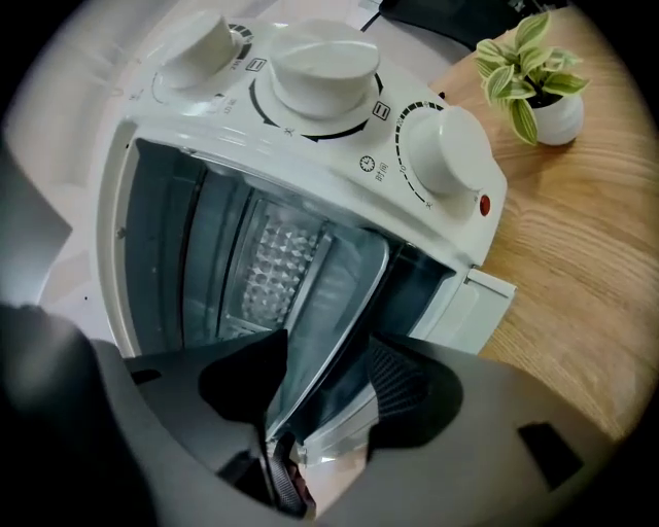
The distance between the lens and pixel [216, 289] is 0.25 m.
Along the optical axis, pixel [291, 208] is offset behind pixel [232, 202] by 0.07 m.
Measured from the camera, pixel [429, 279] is 0.10 m away.
